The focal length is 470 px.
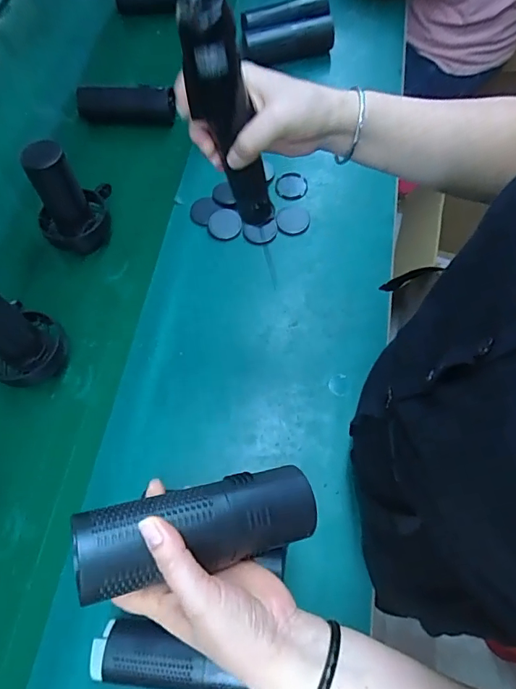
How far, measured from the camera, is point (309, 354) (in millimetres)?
621

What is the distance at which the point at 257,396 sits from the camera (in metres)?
0.600

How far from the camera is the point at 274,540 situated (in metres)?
0.330

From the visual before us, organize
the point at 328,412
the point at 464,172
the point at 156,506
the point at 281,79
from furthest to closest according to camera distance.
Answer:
the point at 328,412
the point at 464,172
the point at 281,79
the point at 156,506

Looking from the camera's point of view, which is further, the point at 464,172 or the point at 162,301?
the point at 162,301

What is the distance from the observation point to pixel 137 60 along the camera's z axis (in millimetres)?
1095

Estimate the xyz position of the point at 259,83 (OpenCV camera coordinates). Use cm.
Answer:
(0.1, -19.7, 35.0)

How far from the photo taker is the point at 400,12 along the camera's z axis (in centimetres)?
89.7

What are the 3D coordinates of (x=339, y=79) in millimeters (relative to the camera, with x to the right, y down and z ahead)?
(160, -523, 915)

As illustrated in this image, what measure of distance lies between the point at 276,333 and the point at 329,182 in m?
0.270

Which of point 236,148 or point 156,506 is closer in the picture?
point 156,506

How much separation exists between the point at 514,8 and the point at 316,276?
0.786 m

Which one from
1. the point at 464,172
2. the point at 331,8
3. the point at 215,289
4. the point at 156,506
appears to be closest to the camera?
the point at 156,506

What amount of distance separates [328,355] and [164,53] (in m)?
0.855

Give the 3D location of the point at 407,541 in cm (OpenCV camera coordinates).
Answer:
(12.0, 15.8, 37.6)

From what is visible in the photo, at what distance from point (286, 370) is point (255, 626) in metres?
0.364

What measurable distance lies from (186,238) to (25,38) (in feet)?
2.804

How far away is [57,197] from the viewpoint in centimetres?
61.2

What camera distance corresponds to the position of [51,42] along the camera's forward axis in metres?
1.174

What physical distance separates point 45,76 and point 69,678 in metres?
1.259

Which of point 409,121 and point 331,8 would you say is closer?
point 409,121

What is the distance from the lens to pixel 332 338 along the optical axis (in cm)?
63.0

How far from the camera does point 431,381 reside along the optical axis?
272 mm
